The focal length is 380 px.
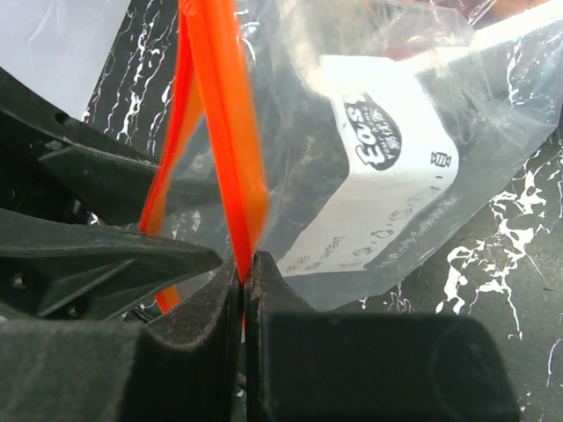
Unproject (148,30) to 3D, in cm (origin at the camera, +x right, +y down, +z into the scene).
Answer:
(-20.3, -27.5, 57.3)

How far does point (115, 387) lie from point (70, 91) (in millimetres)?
693

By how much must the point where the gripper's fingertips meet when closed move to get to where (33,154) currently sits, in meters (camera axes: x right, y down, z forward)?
(-0.098, -0.044, 0.018)

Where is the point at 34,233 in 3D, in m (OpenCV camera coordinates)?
(-0.087, 0.008, 0.131)

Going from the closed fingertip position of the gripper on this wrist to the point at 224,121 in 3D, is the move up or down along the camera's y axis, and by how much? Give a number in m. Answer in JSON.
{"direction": "up", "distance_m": 0.044}

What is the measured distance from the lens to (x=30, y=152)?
166 mm

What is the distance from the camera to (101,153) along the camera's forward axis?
0.553 ft

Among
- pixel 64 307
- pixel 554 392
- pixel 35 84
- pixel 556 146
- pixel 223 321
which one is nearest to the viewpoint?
pixel 223 321

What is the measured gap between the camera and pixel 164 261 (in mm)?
155

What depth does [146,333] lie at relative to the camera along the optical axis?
0.123 feet

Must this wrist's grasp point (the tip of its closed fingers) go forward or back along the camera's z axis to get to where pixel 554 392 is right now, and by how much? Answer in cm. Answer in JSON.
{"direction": "forward", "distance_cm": 16.6}

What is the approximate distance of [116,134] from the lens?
55.8 cm

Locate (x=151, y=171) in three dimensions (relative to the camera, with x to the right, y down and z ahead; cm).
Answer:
(-6.1, -1.8, 17.6)

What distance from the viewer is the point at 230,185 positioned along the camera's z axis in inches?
4.61

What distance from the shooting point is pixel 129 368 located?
0.03 meters

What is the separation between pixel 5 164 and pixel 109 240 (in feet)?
0.22

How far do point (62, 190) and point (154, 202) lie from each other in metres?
0.05

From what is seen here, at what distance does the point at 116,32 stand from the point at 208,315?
65.5cm

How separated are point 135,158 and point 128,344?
156 millimetres

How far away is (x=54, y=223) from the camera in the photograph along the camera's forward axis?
13.8cm

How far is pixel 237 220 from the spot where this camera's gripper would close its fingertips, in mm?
31

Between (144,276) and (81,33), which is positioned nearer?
(144,276)

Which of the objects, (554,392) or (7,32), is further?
(7,32)

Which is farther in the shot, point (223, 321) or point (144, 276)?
point (144, 276)

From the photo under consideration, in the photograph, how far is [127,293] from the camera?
0.17 m

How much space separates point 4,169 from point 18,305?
0.205 ft

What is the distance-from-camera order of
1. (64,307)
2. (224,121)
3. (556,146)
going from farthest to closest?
(556,146), (64,307), (224,121)
